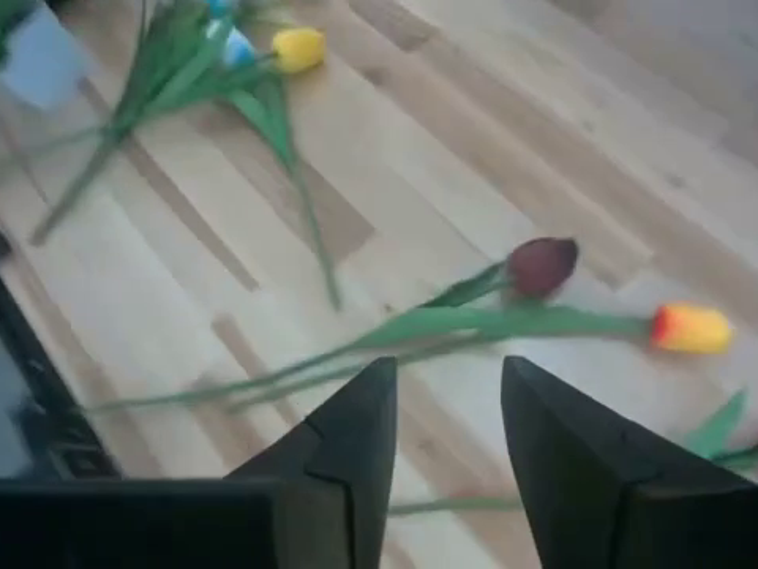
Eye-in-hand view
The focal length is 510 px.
> Would sliding the maroon tulip @ x=545, y=258 leftward in the image start closing the horizontal gap to the yellow tulip @ x=299, y=41?
yes
> From the camera's view, does putting your hand on the right side of the yellow tulip @ x=299, y=41 and pushing move the yellow tulip @ x=299, y=41 toward the maroon tulip @ x=545, y=258?
no
